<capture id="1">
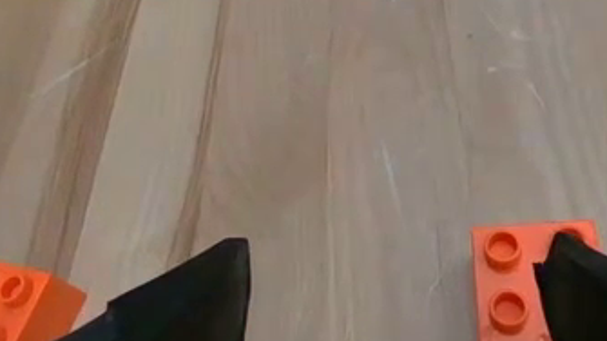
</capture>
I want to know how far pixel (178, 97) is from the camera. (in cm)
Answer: about 24.2 centimeters
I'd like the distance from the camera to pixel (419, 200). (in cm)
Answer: about 18.4 centimeters
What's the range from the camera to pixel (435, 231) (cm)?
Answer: about 17.7 centimeters
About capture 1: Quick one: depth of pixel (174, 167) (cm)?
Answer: about 22.3 centimeters
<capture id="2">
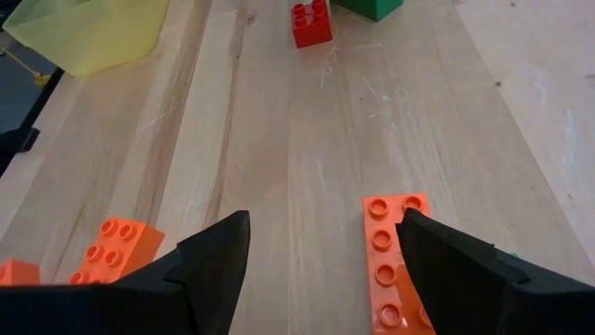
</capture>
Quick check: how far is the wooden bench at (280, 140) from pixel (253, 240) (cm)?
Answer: about 7.4 centimeters
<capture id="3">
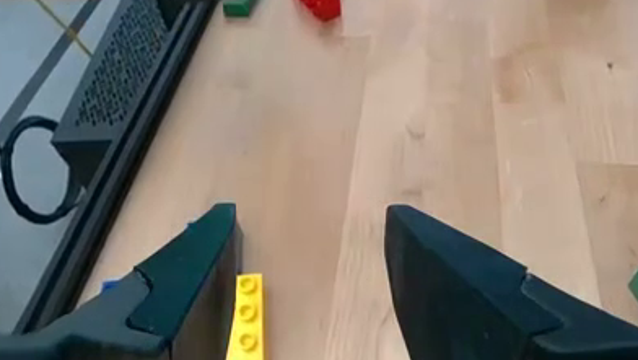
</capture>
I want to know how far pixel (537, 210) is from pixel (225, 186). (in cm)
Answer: about 20.1 centimeters
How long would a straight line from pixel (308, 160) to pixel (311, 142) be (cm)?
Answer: about 1.7 centimeters
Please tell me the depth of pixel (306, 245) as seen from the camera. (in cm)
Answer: about 33.5 centimeters
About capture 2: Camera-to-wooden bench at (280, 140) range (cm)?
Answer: about 21.5 centimeters
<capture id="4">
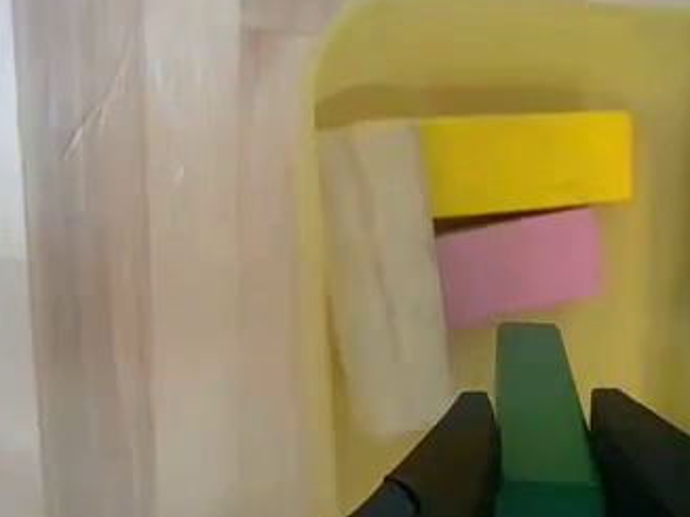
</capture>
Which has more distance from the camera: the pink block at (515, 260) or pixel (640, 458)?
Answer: the pink block at (515, 260)
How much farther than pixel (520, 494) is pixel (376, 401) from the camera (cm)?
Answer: about 8.1 centimeters
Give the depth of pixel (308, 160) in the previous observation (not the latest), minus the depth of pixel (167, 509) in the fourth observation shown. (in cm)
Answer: 19.4 centimeters
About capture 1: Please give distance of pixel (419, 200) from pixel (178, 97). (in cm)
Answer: about 11.2 centimeters
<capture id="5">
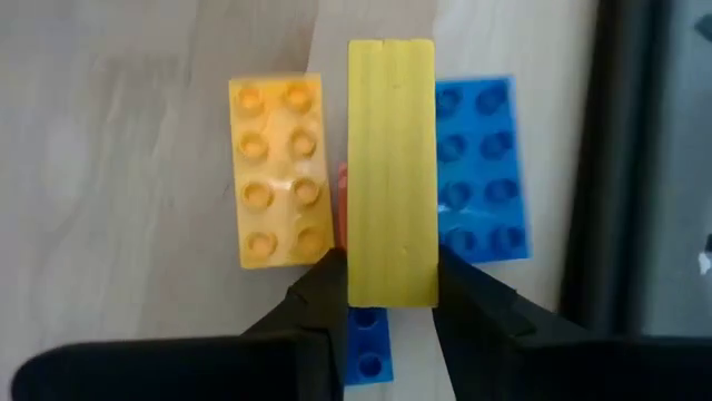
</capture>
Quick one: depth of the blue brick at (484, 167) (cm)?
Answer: about 11.9 centimeters
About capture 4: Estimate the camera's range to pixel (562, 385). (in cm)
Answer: about 10.5 centimeters
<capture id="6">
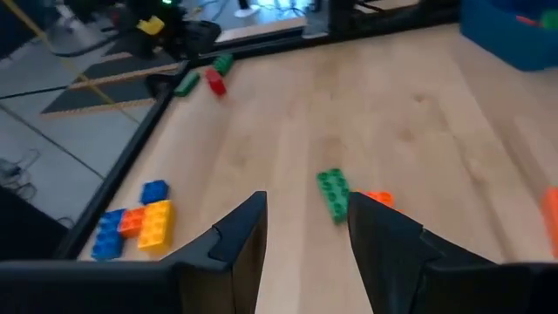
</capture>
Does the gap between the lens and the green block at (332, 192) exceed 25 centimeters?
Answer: yes
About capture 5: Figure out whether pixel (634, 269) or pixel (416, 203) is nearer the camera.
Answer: pixel (416, 203)
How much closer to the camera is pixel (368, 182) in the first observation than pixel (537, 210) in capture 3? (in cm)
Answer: 14.0 centimeters
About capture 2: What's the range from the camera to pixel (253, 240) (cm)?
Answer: about 17.9 centimeters
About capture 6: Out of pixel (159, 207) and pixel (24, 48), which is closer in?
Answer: pixel (159, 207)
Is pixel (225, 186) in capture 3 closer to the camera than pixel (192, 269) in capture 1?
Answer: no
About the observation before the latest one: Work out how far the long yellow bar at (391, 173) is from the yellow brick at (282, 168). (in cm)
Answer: about 4.1 centimeters
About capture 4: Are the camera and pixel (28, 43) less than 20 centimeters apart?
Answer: yes
